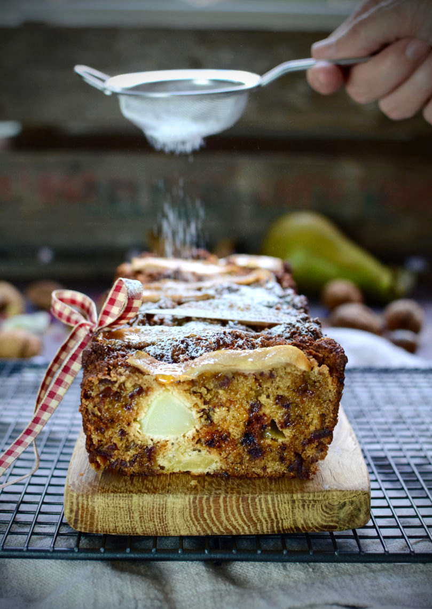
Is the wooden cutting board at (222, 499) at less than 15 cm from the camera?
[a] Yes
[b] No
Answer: b
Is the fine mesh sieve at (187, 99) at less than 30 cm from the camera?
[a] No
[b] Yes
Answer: a
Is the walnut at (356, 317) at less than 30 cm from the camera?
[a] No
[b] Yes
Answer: a
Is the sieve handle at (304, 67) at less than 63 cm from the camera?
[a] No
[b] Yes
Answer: b
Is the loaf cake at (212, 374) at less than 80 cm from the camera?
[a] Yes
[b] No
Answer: a
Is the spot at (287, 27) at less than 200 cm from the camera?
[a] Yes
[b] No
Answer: a
